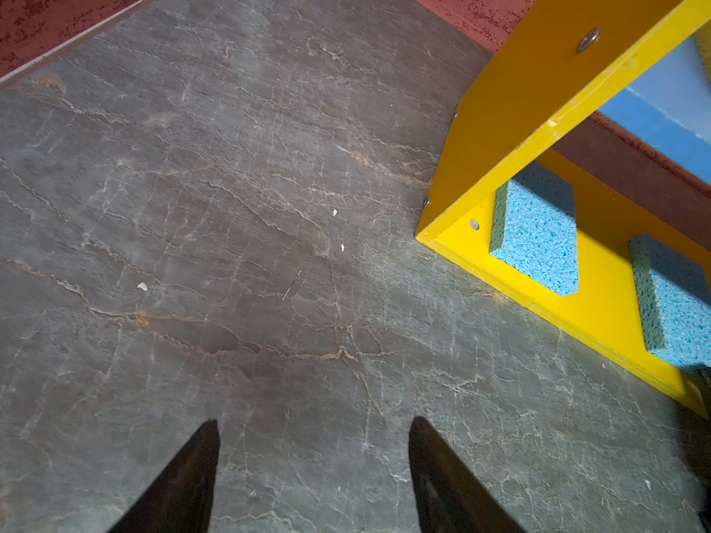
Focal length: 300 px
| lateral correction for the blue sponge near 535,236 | right |
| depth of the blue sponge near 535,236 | 26 centimeters |
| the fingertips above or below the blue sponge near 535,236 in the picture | below |
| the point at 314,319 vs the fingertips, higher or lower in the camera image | higher |
